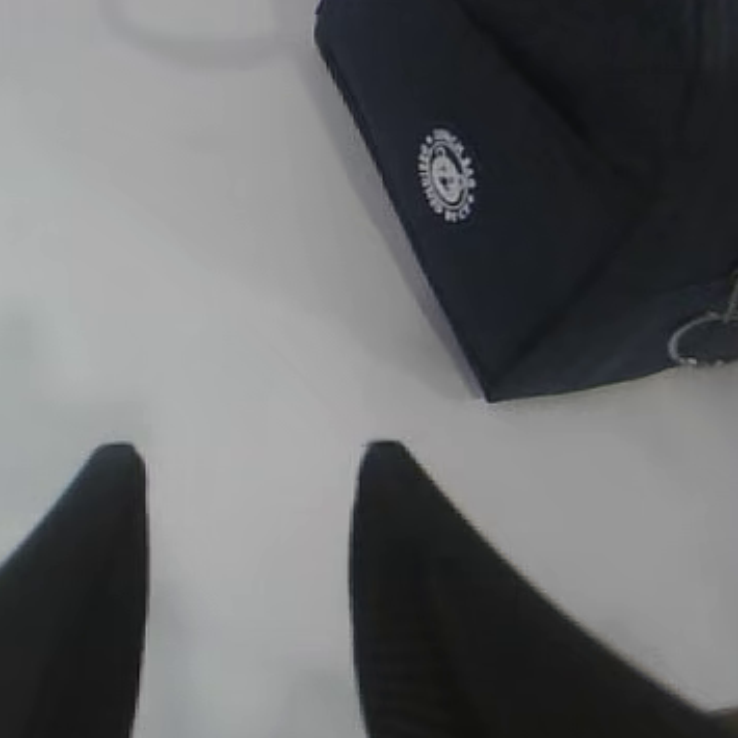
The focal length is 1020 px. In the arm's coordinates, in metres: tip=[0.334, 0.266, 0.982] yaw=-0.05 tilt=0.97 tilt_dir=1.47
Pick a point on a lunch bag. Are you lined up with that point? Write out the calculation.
Lunch bag: at (585, 136)
Where the gripper would land, going straight down: below the picture
Gap right in the picture ≈ 0.118 m
Gap up in the picture ≈ 0.169 m
Picture right, in the arm's axes = (cos(yaw), sin(yaw)) = (cos(-0.05), sin(-0.05)) = (0.999, -0.050)
Picture up, in the arm's axes = (-sin(yaw), cos(yaw)) = (0.050, 0.999)
Move = gap right × picture right + gap up × picture up = 0.118 × (0.999, -0.050) + 0.169 × (0.050, 0.999) = (0.126, 0.163) m
New position = tip + move = (0.334, 0.266) + (0.126, 0.163) = (0.460, 0.429) m
Distance to move = √(0.126² + 0.163²) = 0.206 m
Lined up (within 0.02 m)? 0.206 ≥ 0.02, so no
